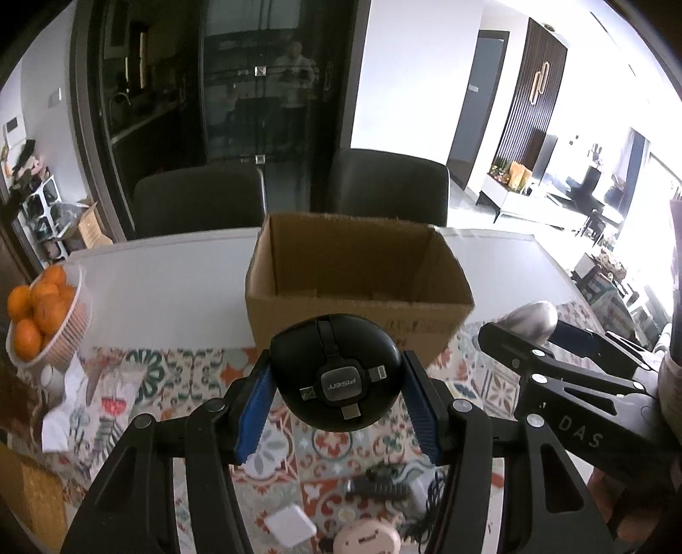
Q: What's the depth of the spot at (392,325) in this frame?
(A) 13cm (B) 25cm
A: B
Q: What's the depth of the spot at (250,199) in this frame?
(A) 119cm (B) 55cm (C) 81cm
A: B
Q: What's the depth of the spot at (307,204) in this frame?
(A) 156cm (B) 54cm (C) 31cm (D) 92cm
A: A
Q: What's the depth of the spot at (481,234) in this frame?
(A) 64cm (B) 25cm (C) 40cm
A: A
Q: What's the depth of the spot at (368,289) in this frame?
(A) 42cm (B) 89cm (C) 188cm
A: A
